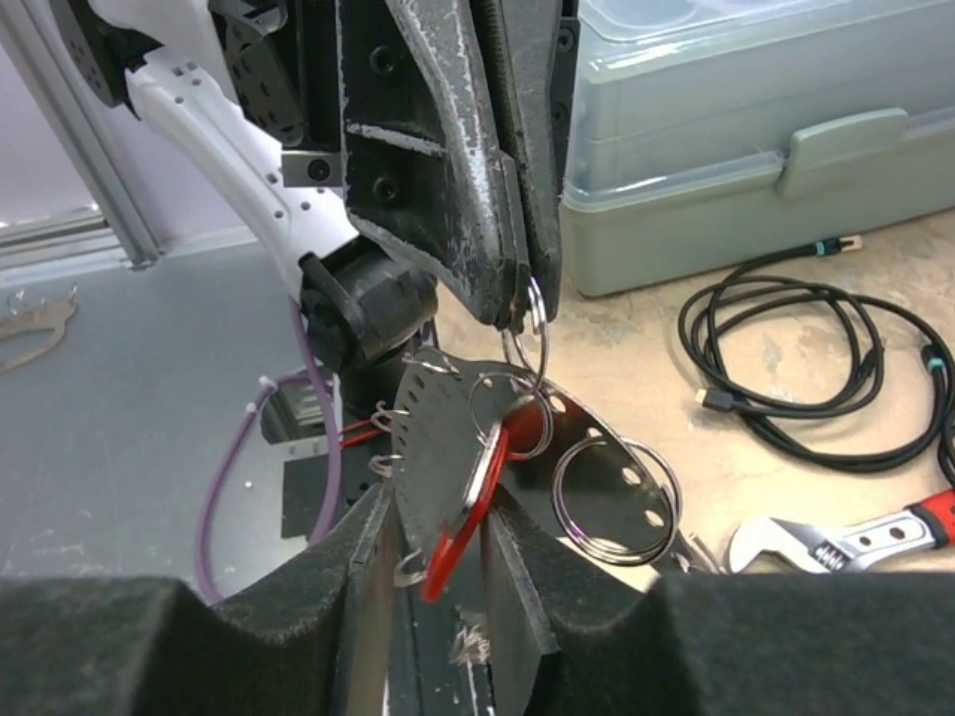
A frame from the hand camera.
the red-handled adjustable wrench seen at column 937, row 522 side relative to gripper (left/right):
Right
approach-axis distance from the jaw tips to the red-handled adjustable wrench seen at column 937, row 522:
4.5 inches
